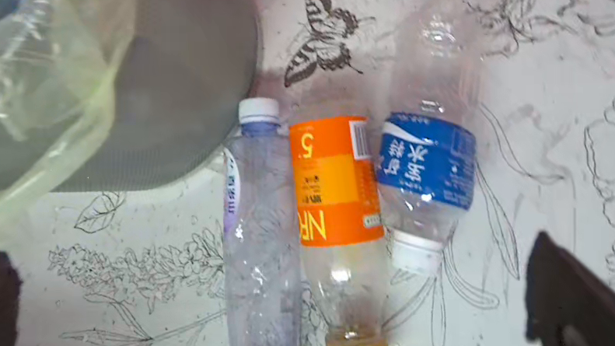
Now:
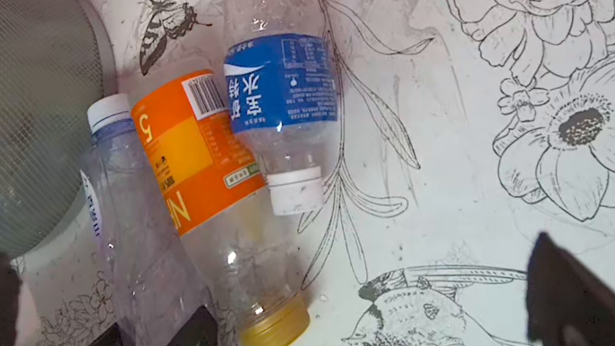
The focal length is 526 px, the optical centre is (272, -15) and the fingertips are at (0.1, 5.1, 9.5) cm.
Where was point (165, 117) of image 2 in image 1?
[328, 144]
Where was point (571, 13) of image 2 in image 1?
out of view
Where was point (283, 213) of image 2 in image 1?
[397, 266]
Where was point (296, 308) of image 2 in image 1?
out of view
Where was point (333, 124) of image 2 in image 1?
[463, 213]
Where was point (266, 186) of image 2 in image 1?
[389, 238]
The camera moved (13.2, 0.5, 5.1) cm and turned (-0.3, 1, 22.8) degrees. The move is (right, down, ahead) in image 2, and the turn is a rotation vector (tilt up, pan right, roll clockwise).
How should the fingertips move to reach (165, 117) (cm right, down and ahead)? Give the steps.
In image 1: (328, 144)
Lens distortion: small
Without the rotation = (328, 144) rotated by (0.3, -1, -22.8) degrees = (375, 108)
Shift in x = 375 − 165 = 210 px
Pixels from centre = 375 − 272 = 103 px
Depth = (focal length × move right − pixels from centre × move ahead) ÷ shift = (526 × 13.2 − 103 × 5.1) ÷ 210 = (6943.2 − 525.3) ÷ 210 = 6417.9 ÷ 210 = 30.6 cm
Right of the camera ≈ -6.2 cm
Down from the camera ≈ 7.1 cm
From the fingertips = (right, down, depth) − fingertips = (-6.2, 7.1, 30.6) − (0.1, 5.1, 9.5) = (-6.3, 2.0, 21.1) cm
Is that point where the fingertips would close? no
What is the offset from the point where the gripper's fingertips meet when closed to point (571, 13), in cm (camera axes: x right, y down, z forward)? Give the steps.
In image 1: out of view, so can't triangulate
Depth ≈ 29.6 cm
Right of the camera = (x − centre x) × depth ÷ focal length = (571 − 272) × 29.6 ÷ 526 = 16.8 cm
Down from the camera = (y − centre y) × depth ÷ focal length = (13 − (-15)) × 29.6 ÷ 526 = 1.6 cm
From the fingertips = (right, down, depth) − fingertips = (16.8, 1.6, 29.6) − (0.1, 5.1, 9.5) = (16.7, -3.5, 20.1) cm
Is that point where the fingertips would close? no
